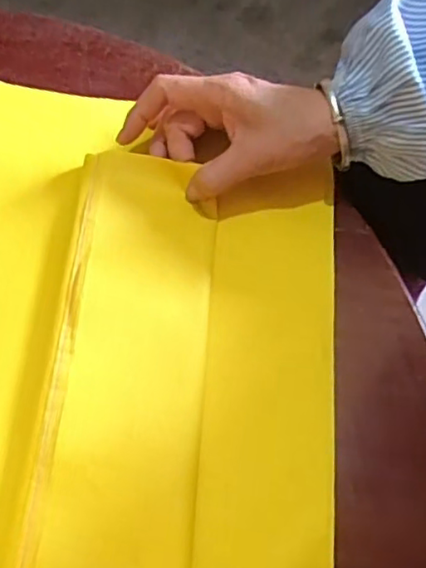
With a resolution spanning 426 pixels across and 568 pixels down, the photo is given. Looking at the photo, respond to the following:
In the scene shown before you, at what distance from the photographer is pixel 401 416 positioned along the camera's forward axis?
1.275 feet

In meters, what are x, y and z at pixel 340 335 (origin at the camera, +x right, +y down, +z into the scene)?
(0.086, 0.035, 0.415)

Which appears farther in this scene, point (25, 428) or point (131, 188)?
point (131, 188)

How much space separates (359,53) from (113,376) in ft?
0.844

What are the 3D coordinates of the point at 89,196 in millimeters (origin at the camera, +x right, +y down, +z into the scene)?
(-87, -61, 409)

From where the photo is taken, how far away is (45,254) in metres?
0.399

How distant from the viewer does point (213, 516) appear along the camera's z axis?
33.3 centimetres

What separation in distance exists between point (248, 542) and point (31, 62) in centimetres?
40.5

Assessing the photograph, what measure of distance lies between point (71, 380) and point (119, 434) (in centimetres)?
4.3

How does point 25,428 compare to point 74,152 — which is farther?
point 74,152

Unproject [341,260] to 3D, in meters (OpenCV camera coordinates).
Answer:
(0.091, -0.016, 0.439)

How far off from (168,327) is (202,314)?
0.085 ft

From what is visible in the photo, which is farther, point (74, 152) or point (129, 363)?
point (74, 152)

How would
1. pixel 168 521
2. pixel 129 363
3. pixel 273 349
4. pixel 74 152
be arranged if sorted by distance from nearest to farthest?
1. pixel 168 521
2. pixel 129 363
3. pixel 273 349
4. pixel 74 152

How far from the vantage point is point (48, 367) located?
358mm

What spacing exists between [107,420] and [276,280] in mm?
156

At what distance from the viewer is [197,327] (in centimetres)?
38.9

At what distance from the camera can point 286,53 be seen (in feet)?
4.195

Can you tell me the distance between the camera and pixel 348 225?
44.8 cm

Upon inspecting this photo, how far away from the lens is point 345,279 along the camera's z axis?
43.4 cm

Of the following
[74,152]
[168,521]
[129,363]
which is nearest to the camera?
[168,521]

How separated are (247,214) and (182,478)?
0.193 m

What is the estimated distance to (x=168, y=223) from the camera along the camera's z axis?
417mm
